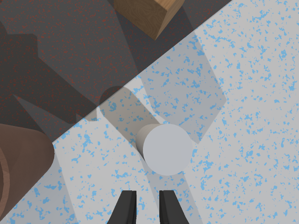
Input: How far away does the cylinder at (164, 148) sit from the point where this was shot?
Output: 147 mm.
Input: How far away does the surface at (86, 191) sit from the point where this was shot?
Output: 201 mm.
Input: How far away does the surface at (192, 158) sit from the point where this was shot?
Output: 223 mm.
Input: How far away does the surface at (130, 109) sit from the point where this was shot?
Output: 215 mm.
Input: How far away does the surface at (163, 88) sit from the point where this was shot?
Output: 223 mm.
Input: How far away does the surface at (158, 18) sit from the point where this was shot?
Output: 183 mm.
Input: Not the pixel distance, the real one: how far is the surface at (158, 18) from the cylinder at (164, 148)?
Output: 127 mm.
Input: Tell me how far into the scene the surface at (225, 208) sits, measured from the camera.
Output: 225 mm.
